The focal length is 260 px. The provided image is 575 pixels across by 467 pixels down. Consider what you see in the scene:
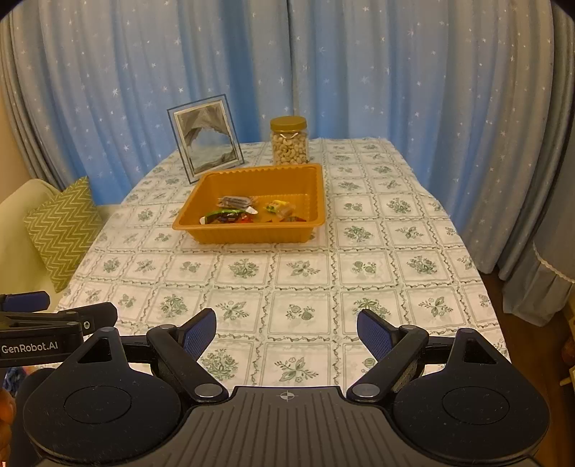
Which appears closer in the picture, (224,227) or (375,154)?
(224,227)

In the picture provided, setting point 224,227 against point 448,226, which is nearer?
point 224,227

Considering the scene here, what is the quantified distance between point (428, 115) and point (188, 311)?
102.8cm

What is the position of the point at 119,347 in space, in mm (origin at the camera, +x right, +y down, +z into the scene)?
(-52, 31, 68)

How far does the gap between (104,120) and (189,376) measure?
128.6 centimetres

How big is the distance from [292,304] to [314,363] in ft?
0.32

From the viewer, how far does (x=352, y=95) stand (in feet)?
2.64

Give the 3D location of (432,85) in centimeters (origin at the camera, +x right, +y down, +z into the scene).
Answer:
(54.0, -60.3, 75.2)

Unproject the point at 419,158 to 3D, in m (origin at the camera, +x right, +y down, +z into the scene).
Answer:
(0.545, -0.367, 0.968)

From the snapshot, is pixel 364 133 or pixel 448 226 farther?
pixel 364 133

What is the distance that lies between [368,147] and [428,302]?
1.958 ft

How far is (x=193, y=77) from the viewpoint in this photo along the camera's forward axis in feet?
2.60

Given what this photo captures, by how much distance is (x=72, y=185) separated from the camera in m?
0.91

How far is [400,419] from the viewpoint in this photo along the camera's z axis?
0.146 ft

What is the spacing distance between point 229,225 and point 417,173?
909mm

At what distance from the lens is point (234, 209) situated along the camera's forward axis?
1.723ft

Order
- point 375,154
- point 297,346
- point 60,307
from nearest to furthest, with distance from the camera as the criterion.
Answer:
1. point 297,346
2. point 60,307
3. point 375,154

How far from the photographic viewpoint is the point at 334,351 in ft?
1.05

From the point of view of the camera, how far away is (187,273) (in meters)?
0.45

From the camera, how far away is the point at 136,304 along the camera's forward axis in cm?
40.0

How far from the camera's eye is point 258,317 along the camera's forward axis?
14.55 inches

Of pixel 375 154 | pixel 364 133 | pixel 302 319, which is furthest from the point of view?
pixel 364 133

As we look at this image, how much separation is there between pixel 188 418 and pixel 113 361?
32 mm
